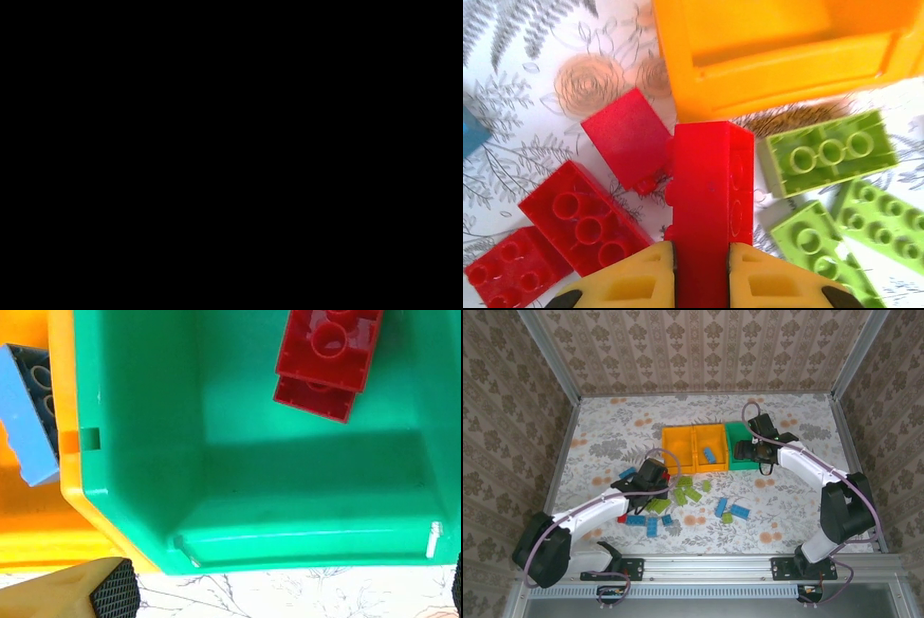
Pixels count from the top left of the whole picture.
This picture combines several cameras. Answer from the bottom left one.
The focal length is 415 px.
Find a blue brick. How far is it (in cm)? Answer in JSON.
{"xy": [17, 411], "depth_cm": 18.4}
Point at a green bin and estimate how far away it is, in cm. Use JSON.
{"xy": [140, 375], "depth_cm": 14.5}
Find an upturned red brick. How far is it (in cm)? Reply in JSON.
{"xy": [331, 322], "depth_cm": 14.2}
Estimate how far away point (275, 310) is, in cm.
19.3
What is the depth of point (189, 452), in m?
0.180
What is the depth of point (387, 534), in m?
0.143
